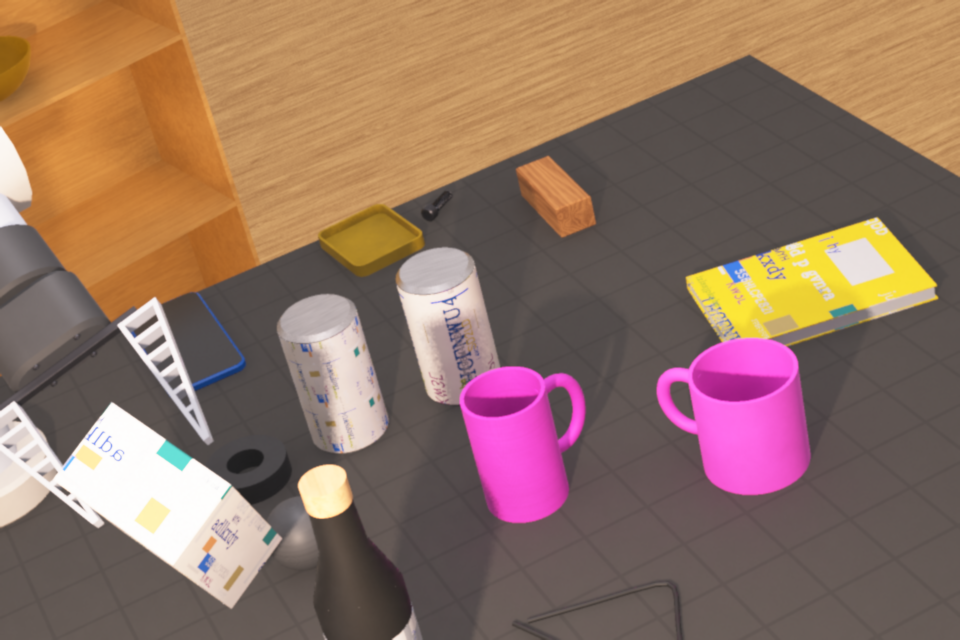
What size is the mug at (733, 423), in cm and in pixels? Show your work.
Real size ≈ 11.5 cm
Edge pixels: (722, 343), (743, 493)
Size in the image = sqrt((743 - 722)^2 + (493 - 343)^2) = 151 px
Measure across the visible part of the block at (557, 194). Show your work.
Real size ≈ 4.5 cm
Edge pixels: (539, 213), (572, 179)
Size in the image = sqrt((572 - 539)^2 + (213 - 179)^2) = 47 px
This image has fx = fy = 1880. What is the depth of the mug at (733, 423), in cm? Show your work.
Depth = focal length * real size / size in the image = 1880 * 11.5 / 151 = 143.2 cm
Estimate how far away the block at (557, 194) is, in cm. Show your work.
Depth = focal length * real size / size in the image = 1880 * 4.5 / 47 = 180.0 cm
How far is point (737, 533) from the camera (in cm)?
138.1
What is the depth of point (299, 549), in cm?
141.4
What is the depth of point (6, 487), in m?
1.56
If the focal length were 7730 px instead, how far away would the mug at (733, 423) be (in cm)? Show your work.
Depth = focal length * real size / size in the image = 7730 * 11.5 / 151 = 588.7 cm
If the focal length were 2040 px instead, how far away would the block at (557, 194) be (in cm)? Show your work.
Depth = focal length * real size / size in the image = 2040 * 4.5 / 47 = 195.3 cm
